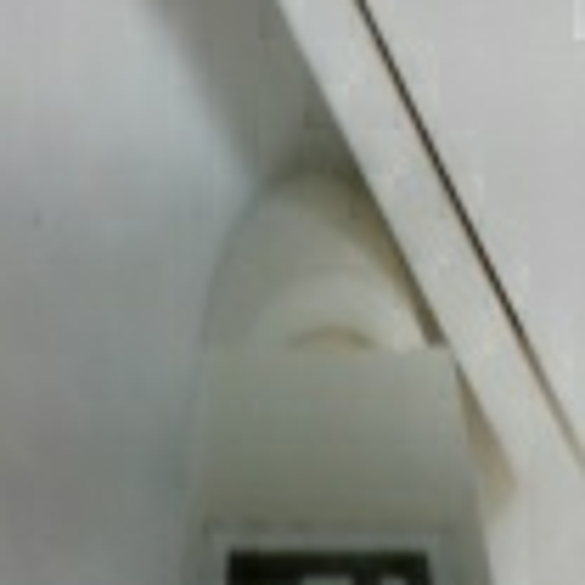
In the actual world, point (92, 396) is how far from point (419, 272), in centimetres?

5.6

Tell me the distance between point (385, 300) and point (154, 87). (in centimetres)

4.0

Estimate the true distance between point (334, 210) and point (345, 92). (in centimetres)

1.8

